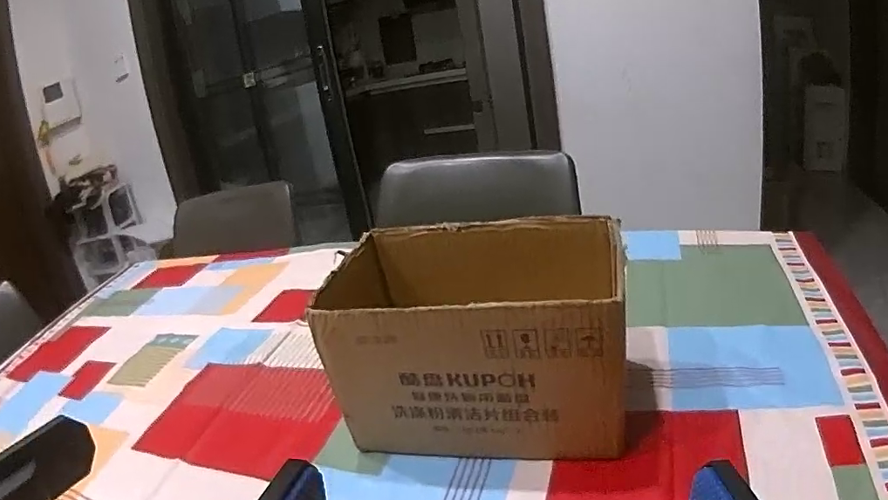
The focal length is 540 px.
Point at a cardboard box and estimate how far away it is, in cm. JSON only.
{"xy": [463, 339], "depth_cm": 37.2}
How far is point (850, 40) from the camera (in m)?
2.60
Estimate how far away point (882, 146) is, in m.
2.50
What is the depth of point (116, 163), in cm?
186.1
